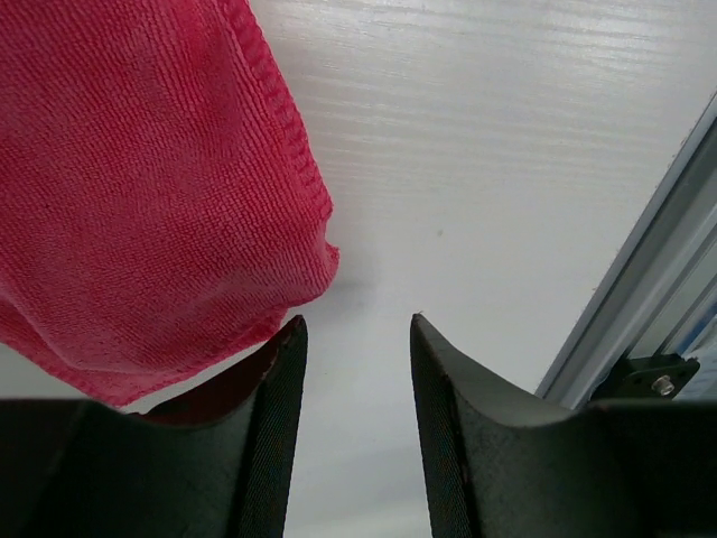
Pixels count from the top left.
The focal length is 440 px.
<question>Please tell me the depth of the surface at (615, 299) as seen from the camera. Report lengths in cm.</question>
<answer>The surface at (615, 299) sits about 23.6 cm away.</answer>
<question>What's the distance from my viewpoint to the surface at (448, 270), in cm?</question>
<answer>18.5 cm, roughly.</answer>
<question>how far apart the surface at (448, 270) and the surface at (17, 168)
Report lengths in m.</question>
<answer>Roughly 0.147 m.</answer>
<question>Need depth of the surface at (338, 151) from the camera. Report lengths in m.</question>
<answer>Estimated at 0.139 m.</answer>
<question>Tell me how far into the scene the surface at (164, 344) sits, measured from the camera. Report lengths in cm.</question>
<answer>Roughly 13.6 cm from the viewpoint.</answer>
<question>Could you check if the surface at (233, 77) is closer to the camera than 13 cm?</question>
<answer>Yes.</answer>
